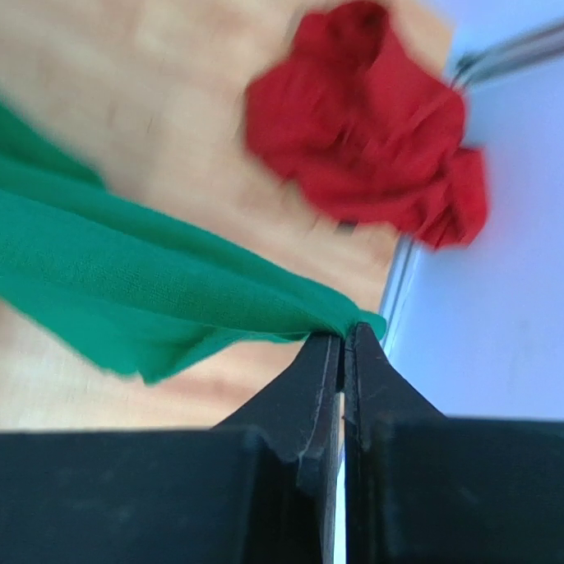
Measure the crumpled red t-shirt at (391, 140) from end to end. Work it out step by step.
True span ~ 26.1 cm
Edge pixels: (287, 57), (488, 217)
Span in pixels = sqrt((488 - 287)**2 + (217 - 57)**2) = 257 px
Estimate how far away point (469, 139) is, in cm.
63.2
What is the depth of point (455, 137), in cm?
55.2
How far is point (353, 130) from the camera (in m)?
0.467
